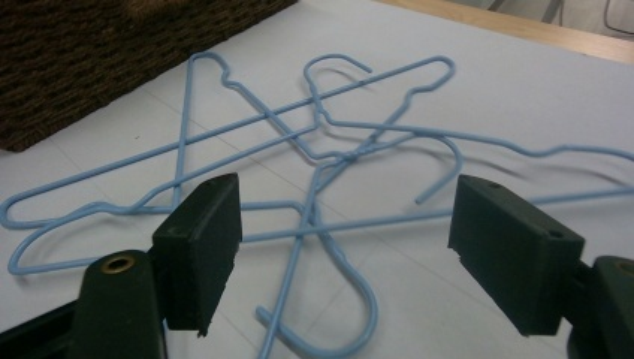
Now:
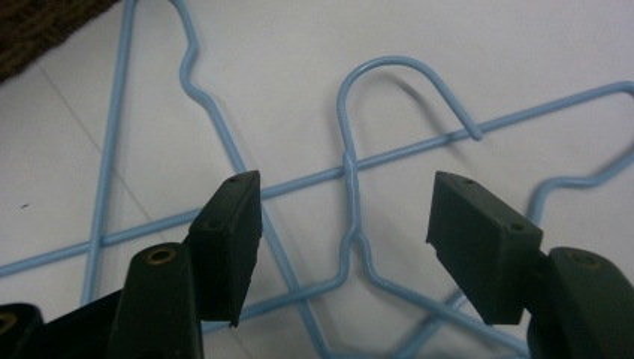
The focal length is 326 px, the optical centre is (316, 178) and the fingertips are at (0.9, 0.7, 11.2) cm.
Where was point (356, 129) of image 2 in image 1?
[315, 86]
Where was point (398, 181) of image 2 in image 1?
[340, 100]
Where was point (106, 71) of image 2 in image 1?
[181, 85]
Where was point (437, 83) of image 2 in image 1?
[351, 60]
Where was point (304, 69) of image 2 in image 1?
[285, 70]
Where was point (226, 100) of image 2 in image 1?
[246, 85]
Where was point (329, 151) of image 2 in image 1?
[303, 96]
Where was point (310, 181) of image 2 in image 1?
[294, 105]
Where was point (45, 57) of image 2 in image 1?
[145, 84]
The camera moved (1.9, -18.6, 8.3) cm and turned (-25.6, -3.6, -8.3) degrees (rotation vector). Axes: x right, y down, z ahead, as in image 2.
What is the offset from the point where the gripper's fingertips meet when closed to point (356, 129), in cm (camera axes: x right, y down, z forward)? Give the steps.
Same point in image 1: (315, 86)
Lens distortion: small
Without the rotation = (315, 86) rotated by (25.6, 3.6, 8.3) degrees = (368, -106)
Shift in y = -106 − 129 = -235 px
Pixels from centre = -106 − 178 = -284 px
Depth = (focal length × move down − pixels from centre × move ahead) / shift = (326 × (-18.6) − (-284) × 8.3) / (-235) = (-6063.6 − (-2357.2)) / (-235) = -3706.4 / (-235) = 15.8 cm
Right of the camera = (x − centre x) × depth / focal length = (356 − 316) × 15.8 / 326 = 1.9 cm
Down from the camera = (y − centre y) × depth / focal length = (129 − 178) × 15.8 / 326 = -2.4 cm
Offset = (right, down, depth) − fingertips = (1.9, -2.4, 15.8) − (0.9, 0.7, 11.2) = (1.0, -3.1, 4.6) cm
If I closed now, would that point be between the fingertips? no
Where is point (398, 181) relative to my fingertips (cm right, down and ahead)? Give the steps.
Same point in image 1: (340, 100)
Lens distortion: small
Without the rotation = (340, 100) rotated by (25.6, 3.6, 8.3) degrees = (396, -80)
Shift in y = -80 − 181 = -261 px
Pixels from centre = -80 − 178 = -258 px
Depth = (focal length × move down − pixels from centre × move ahead) / shift = (326 × (-18.6) − (-258) × 8.3) / (-261) = (-6063.6 − (-2141.4)) / (-261) = -3922.2 / (-261) = 15.0 cm
Right of the camera = (x − centre x) × depth / focal length = (398 − 316) × 15.0 / 326 = 3.8 cm
Down from the camera = (y − centre y) × depth / focal length = (181 − 178) × 15.0 / 326 = 0.1 cm
Offset = (right, down, depth) − fingertips = (3.8, 0.1, 15.0) − (0.9, 0.7, 11.2) = (2.9, -0.6, 3.8) cm
If I closed now, would that point be between the fingertips? no
